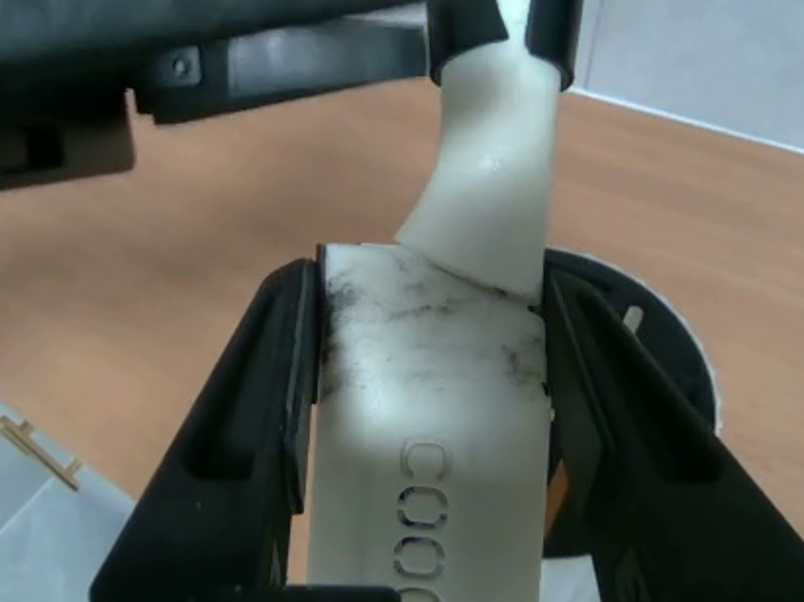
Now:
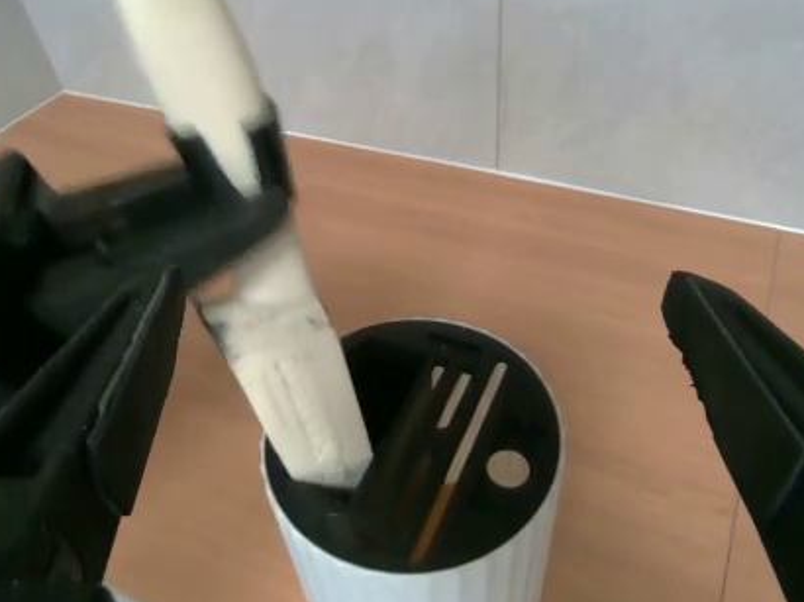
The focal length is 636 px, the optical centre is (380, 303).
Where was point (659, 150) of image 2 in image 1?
[785, 79]
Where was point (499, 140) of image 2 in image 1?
[592, 57]
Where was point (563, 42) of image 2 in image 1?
out of view
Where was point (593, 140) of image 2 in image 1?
[705, 63]
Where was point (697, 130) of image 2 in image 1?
out of view
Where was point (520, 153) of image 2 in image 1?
[615, 75]
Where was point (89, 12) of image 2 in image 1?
out of view
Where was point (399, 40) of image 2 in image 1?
out of view
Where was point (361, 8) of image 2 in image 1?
out of view
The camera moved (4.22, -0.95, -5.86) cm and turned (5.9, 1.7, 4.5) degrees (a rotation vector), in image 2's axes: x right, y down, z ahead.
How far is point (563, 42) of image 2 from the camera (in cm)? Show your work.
Same point in image 1: out of view, so can't triangulate
Estimated depth ≈ 61.0 cm
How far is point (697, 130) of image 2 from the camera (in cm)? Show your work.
Same point in image 1: out of view, so can't triangulate
Estimated depth ≈ 60.3 cm
